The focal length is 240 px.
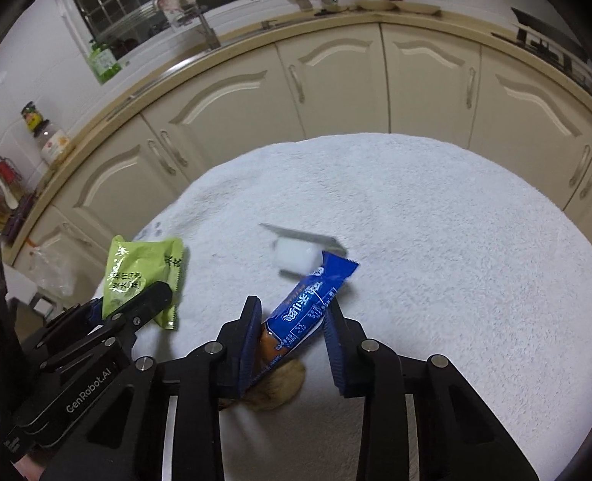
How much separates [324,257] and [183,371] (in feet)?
0.270

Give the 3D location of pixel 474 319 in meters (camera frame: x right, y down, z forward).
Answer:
(0.099, 0.043, 0.096)

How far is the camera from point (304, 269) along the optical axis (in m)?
0.123

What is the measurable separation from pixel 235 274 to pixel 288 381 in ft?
0.255

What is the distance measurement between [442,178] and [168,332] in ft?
0.760

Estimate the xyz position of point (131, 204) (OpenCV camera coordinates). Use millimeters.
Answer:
(-532, -117, 619)

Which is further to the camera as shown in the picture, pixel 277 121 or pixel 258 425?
pixel 277 121

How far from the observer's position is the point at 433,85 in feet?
1.774

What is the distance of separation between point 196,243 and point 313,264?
10.4cm

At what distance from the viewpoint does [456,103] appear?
0.507 metres

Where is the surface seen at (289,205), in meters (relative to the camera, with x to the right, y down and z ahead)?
(-0.005, -0.026, 0.172)

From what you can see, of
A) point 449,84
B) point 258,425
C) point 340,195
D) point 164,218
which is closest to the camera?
point 258,425

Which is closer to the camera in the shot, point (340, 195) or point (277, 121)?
point (340, 195)

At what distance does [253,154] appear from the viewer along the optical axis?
0.712 feet

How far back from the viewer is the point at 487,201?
5.10 inches

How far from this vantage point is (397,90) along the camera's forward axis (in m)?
0.695

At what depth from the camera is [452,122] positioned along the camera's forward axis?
57.2cm

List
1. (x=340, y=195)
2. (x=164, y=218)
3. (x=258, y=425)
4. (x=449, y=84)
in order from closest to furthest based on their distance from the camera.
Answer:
1. (x=258, y=425)
2. (x=340, y=195)
3. (x=164, y=218)
4. (x=449, y=84)

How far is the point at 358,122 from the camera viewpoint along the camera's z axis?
801 millimetres

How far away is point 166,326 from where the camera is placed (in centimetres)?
13.6

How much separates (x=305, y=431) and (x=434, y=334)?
8.3cm

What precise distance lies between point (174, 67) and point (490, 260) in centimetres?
105.5

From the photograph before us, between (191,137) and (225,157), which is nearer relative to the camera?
(191,137)
